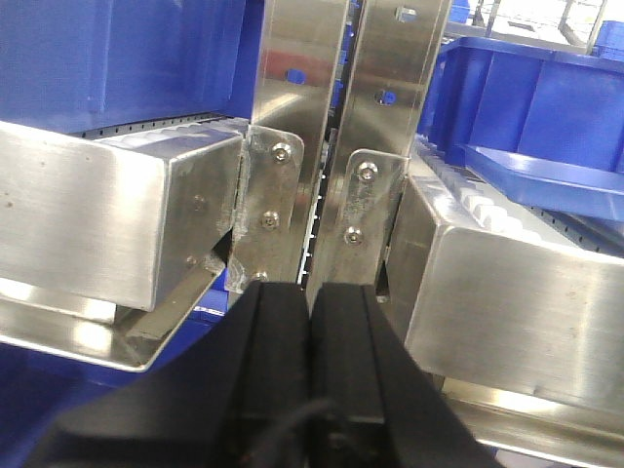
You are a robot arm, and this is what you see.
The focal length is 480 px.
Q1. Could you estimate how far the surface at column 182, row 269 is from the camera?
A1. 234mm

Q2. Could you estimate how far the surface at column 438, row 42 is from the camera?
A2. 303mm

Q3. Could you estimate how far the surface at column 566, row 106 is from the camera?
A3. 613mm

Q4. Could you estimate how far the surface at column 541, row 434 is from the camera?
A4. 248mm

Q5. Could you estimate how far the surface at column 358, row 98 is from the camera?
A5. 294mm

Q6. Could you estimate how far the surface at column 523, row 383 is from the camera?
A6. 198mm

